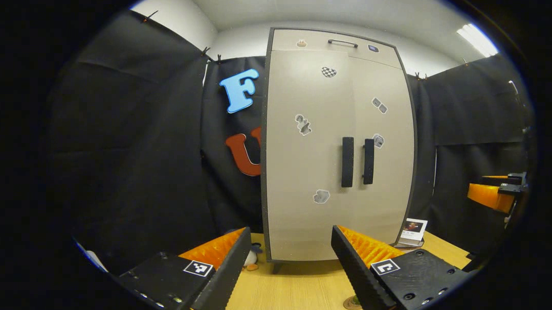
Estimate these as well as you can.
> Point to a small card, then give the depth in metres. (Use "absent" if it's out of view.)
[414, 229], 0.531 metres
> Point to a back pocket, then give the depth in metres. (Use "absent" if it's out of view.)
absent
